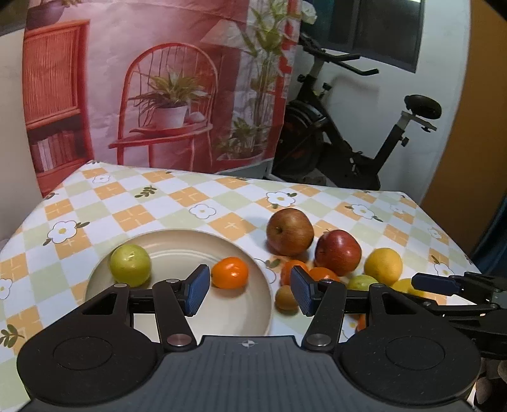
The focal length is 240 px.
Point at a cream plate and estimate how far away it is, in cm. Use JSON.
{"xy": [221, 316], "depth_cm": 22.7}
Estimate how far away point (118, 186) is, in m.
0.409
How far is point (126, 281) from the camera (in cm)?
21.4
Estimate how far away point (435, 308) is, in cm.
12.2
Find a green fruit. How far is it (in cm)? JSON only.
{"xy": [129, 264], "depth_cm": 21.7}
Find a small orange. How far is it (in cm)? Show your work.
Pixel: (230, 272)
Edge pixels: (229, 290), (230, 256)
Size in pixels = sqrt((230 - 229)^2 + (290 - 256)^2) = 34 px
Actual size ≈ 3.7 cm
Depth = focal length * actual size / size in pixels = 240 * 3.7 / 34 = 26.1 cm
